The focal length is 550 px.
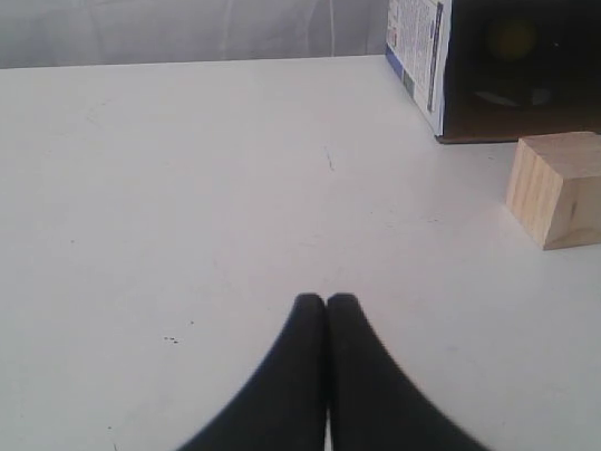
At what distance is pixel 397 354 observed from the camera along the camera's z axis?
306 mm

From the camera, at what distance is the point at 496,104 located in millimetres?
509

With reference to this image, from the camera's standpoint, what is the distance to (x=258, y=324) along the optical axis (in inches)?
12.79

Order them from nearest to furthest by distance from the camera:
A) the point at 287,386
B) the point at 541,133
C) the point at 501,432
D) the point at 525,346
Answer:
1. the point at 287,386
2. the point at 501,432
3. the point at 525,346
4. the point at 541,133

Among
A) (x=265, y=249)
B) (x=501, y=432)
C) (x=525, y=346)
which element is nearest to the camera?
(x=501, y=432)

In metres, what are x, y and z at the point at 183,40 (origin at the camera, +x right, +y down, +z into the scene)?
(-0.147, -0.232, 0.682)

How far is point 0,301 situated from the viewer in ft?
1.12

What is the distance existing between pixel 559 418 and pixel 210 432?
25.6 centimetres

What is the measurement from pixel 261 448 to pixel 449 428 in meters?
0.02

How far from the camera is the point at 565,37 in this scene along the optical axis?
0.44 m

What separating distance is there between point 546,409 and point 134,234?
27.8cm

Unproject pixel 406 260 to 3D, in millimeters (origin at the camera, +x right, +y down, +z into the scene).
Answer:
(71, 24, 370)

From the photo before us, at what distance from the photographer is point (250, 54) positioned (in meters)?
0.70

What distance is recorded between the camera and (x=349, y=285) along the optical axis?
35.0 centimetres

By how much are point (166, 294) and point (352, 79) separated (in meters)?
0.37

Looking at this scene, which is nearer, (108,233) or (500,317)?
(500,317)

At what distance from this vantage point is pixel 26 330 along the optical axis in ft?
1.06

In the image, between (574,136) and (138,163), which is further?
(138,163)

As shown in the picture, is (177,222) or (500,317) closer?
(500,317)

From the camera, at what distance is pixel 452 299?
34.1 centimetres

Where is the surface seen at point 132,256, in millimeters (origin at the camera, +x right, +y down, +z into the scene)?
(-112, 20, 375)

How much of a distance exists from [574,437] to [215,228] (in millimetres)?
252

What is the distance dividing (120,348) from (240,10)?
48.5 cm
